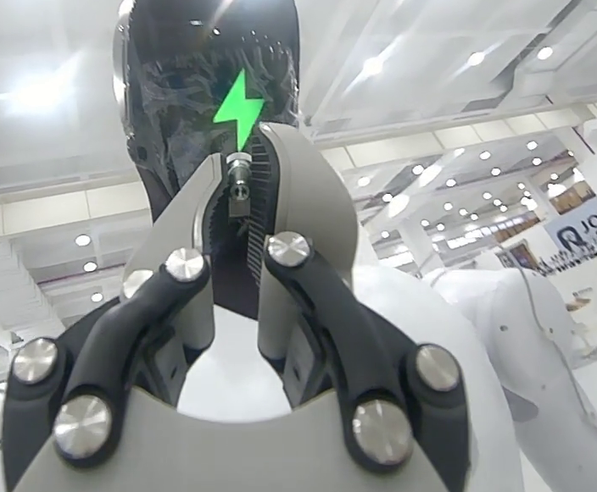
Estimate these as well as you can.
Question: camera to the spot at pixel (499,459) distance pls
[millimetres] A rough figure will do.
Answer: 286

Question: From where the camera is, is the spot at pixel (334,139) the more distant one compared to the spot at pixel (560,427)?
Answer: Yep.

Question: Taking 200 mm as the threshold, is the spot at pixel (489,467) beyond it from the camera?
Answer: Yep.

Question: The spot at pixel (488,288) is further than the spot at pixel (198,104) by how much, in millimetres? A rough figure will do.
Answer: 154

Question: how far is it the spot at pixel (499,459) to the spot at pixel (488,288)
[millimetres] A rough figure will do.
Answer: 182

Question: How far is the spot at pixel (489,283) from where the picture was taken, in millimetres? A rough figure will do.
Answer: 436

